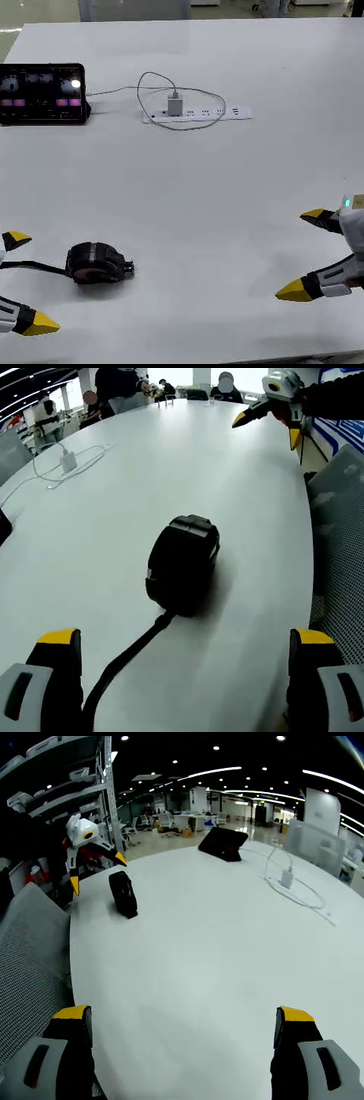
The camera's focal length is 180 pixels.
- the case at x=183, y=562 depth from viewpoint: 13.1 cm
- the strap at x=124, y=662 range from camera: 15.2 cm
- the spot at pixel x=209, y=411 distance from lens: 83.5 cm
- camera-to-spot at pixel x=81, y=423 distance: 238.9 cm
